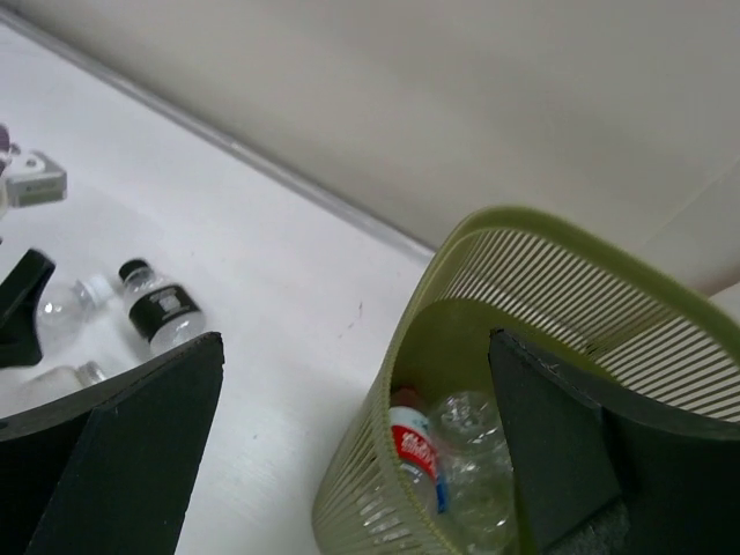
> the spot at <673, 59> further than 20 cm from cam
yes
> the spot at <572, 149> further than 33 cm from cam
yes
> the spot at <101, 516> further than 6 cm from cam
yes
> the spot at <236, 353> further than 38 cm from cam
yes
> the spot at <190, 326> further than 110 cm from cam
no
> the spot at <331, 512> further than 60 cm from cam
no
